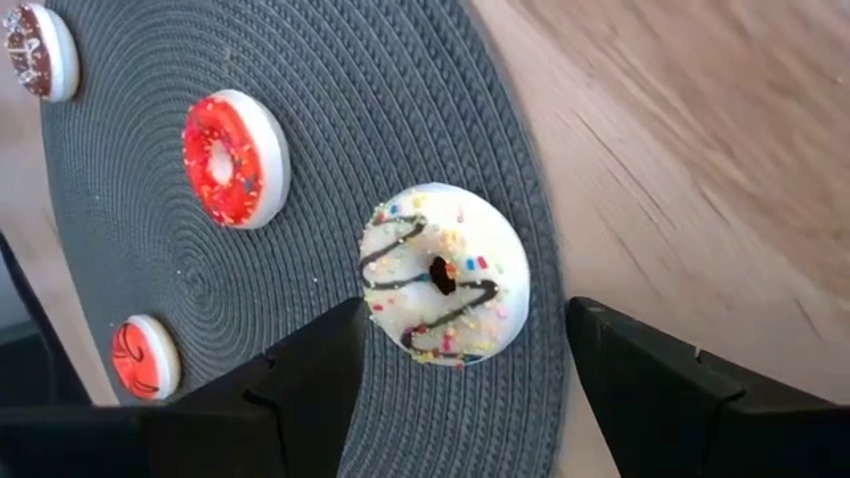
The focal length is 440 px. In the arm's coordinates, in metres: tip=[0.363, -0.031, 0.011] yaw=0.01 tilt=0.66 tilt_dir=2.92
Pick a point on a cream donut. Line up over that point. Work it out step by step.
Cream donut: at (445, 274)
Where the gripper would land: (476, 315)
Offset right in the picture ≈ -0.006 m
Offset up in the picture ≈ 0.011 m
Picture right, in the arm's axes = (cos(yaw), sin(yaw)) = (cos(0.01), sin(0.01)) = (1.000, 0.010)
Picture up, in the arm's axes = (-sin(yaw), cos(yaw)) = (-0.010, 1.000)
Move = offset right · picture right + offset up · picture up = -0.006 · (1.000, 0.010) + 0.011 · (-0.010, 1.000) = (-0.006, 0.011) m
Target = tip + move = (0.363, -0.031) + (-0.006, 0.011) = (0.357, -0.020) m
Length of the move = √((-0.006)² + 0.011²) = 0.013 m
Lined up to begin with (within 0.02 m)? 0.013 < 0.02, so yes
